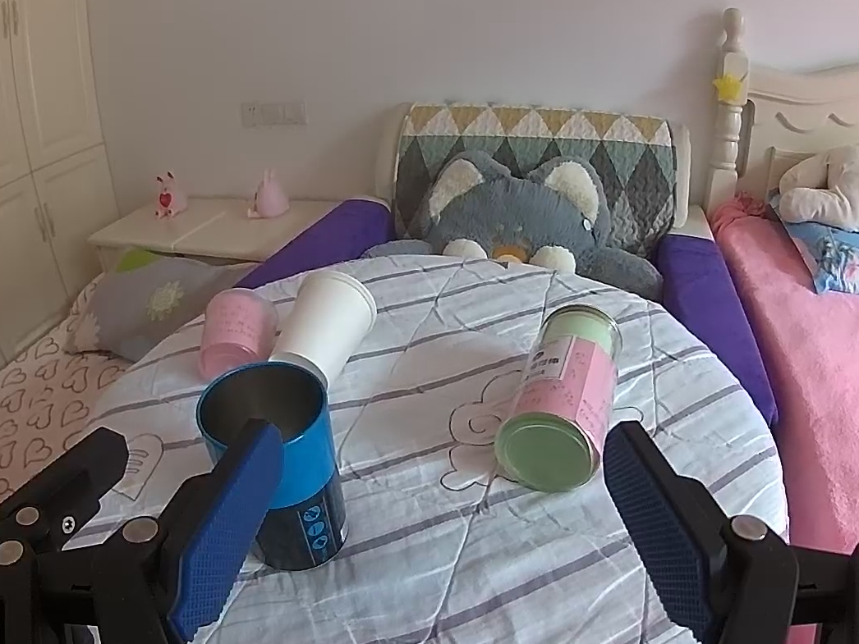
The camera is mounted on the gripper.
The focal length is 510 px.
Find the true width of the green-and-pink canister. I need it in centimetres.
6.0 cm

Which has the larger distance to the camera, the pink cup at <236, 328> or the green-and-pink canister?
the pink cup

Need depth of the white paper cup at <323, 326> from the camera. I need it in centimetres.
38.9 cm

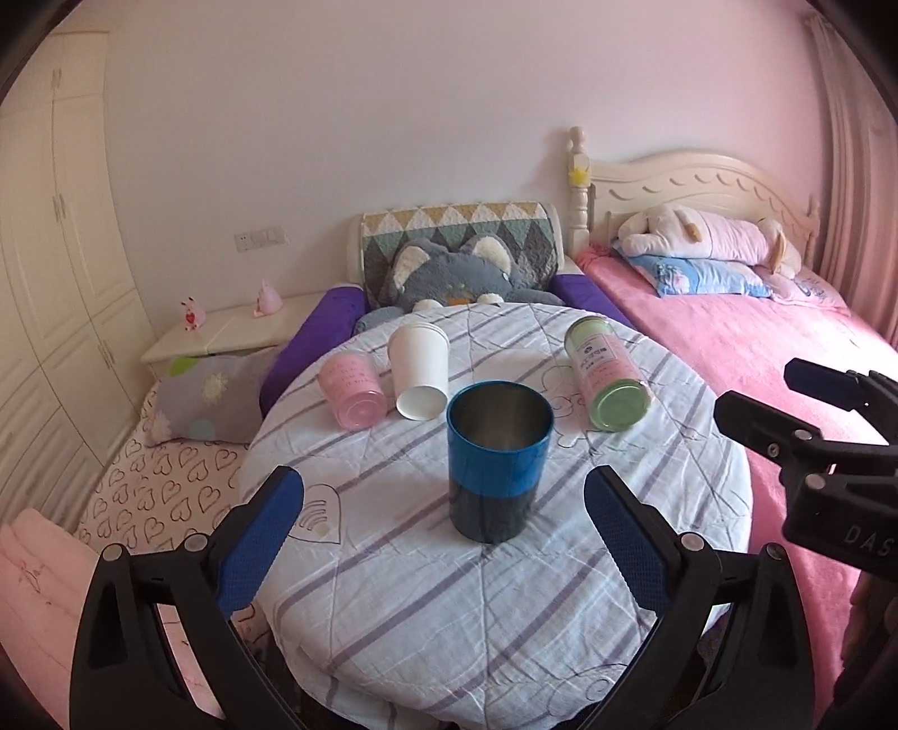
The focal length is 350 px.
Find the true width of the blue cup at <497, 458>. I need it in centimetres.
5.8 cm

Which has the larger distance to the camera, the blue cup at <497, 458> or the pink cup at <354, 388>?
the pink cup

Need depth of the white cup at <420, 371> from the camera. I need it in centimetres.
34.5 cm

